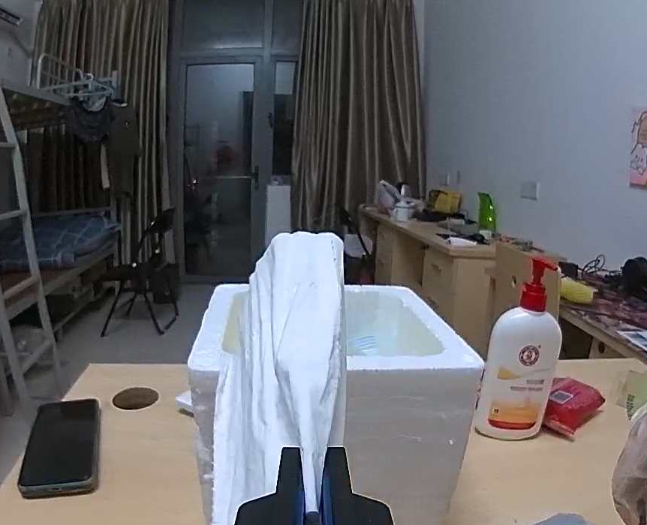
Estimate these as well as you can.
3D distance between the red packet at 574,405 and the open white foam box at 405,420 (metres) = 0.327
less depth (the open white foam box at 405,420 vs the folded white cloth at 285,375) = folded white cloth
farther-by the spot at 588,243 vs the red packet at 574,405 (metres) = 1.235
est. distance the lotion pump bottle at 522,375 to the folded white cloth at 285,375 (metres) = 0.381
